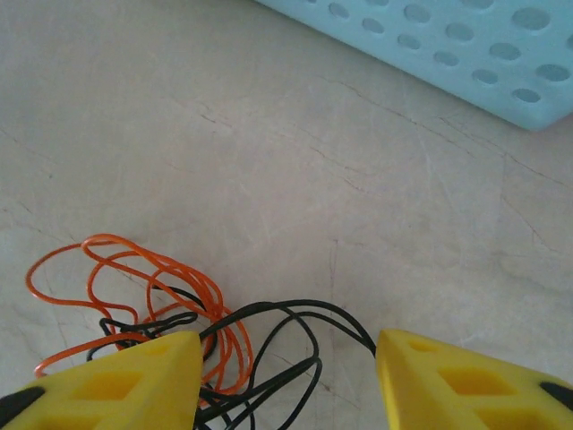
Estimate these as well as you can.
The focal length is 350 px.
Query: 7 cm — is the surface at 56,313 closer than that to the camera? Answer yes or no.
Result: no
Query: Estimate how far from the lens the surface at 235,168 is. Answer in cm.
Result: ~16 cm
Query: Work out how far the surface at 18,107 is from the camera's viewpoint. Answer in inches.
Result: ~7 in
